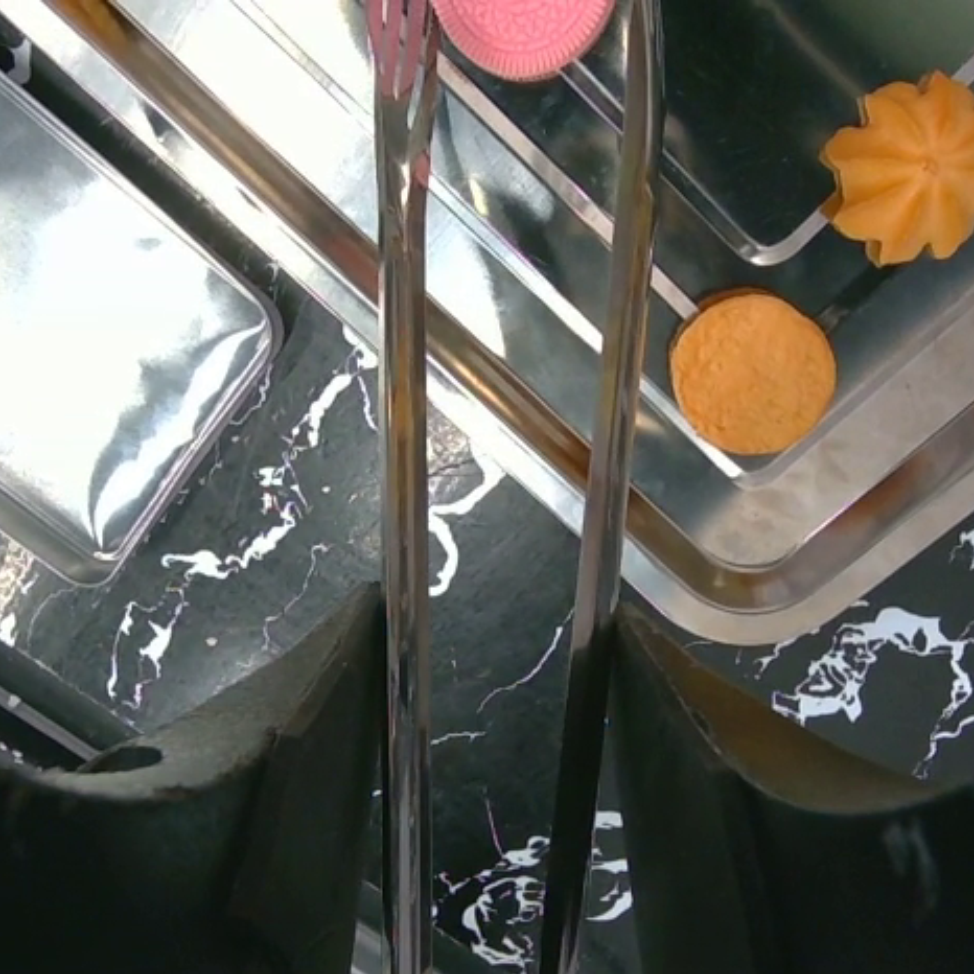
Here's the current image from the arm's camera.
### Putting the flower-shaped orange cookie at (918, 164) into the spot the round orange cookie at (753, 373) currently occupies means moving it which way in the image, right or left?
left

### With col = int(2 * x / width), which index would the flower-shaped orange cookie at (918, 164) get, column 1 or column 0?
column 1

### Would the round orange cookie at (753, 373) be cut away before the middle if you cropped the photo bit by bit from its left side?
no

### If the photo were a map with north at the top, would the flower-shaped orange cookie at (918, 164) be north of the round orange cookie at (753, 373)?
yes

